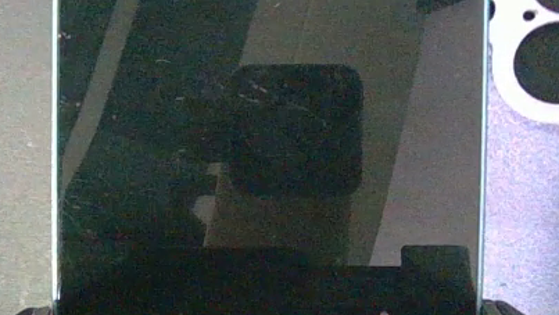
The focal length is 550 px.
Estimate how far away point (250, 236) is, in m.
0.089
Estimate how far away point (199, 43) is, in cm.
9.0
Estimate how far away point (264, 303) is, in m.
0.088
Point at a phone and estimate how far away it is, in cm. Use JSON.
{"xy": [271, 32], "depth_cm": 8.9}
